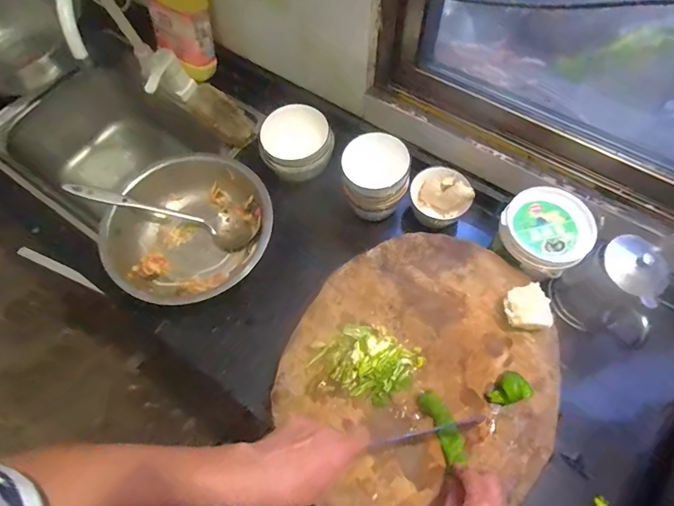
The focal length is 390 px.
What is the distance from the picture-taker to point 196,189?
0.741 m

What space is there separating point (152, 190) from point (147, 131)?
1.704 feet

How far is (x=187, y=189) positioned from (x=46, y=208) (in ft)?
0.808

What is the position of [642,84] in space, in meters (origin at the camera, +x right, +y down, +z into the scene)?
(0.628, -0.347, 0.813)

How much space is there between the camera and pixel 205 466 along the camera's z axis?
354mm

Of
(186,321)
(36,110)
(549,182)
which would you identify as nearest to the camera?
(549,182)

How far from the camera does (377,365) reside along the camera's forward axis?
539 millimetres

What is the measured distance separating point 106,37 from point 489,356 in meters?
1.047

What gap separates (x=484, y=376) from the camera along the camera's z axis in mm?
536

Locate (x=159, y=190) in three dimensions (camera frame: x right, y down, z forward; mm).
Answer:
(-321, -112, 713)

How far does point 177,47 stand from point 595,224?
33.47 inches

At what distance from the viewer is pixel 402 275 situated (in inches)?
23.97

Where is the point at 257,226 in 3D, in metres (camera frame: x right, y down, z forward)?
(-0.142, -0.047, 0.708)

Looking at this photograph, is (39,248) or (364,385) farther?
(39,248)

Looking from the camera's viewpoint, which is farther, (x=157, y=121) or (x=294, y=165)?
(x=157, y=121)

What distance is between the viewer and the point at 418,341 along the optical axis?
563mm

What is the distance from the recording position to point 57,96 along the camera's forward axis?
0.932 metres

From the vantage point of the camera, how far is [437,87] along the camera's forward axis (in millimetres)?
692

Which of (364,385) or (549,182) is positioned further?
(549,182)

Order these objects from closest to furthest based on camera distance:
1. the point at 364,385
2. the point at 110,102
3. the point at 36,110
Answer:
the point at 364,385, the point at 36,110, the point at 110,102

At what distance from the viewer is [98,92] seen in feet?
3.290

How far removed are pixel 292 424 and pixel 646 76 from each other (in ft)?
3.147

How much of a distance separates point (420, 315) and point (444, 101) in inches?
15.33
